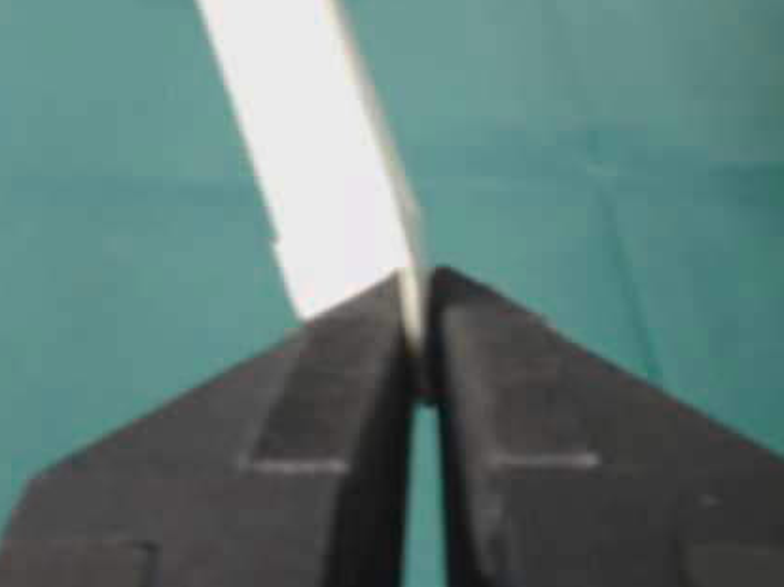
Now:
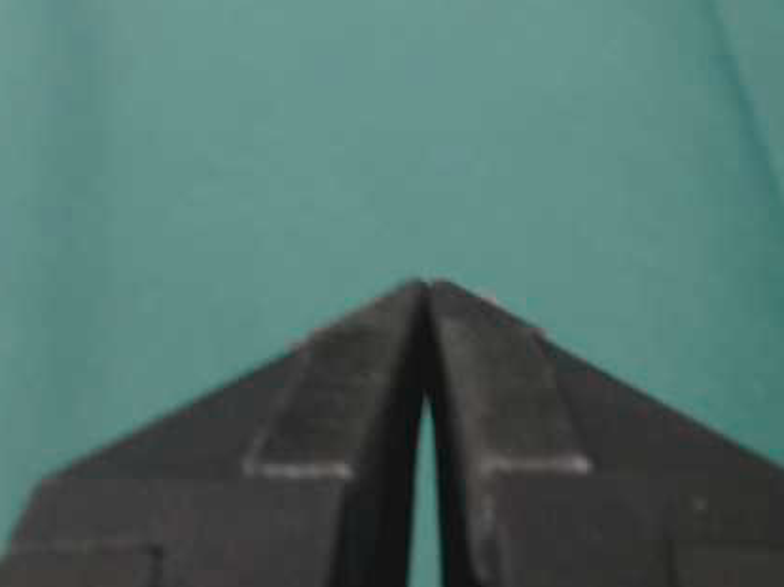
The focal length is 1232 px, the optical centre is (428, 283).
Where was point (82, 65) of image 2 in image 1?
[43, 215]
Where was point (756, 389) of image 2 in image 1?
hidden
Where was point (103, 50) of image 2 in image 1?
[63, 202]
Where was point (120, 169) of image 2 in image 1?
[74, 313]
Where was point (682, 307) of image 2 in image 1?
hidden
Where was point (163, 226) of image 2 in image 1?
[113, 368]
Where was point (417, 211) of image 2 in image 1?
hidden
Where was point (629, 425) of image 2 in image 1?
on the gripper
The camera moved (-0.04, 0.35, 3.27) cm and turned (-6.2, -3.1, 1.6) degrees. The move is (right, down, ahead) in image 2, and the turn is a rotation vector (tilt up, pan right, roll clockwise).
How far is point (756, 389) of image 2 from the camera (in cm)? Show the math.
Match in image 1: hidden, so can't triangulate
Depth by eye ≈ 31.4 cm
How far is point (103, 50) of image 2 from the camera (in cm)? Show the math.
Match in image 1: (63, 202)
Lens distortion: small
Without the rotation = (63, 202) rotated by (6.2, 3.1, -1.6) degrees = (126, 78)
Shift in y = 78 - 50 = 28 px
Pixels from centre = 78 - 283 = -205 px
Depth = (focal length × move down - pixels from centre × move ahead) / shift = (1232 × 0.35 - (-205) × 3.27) / 28 = (431.2 - (-670.35)) / 28 = 1101.55 / 28 = 39.3 cm
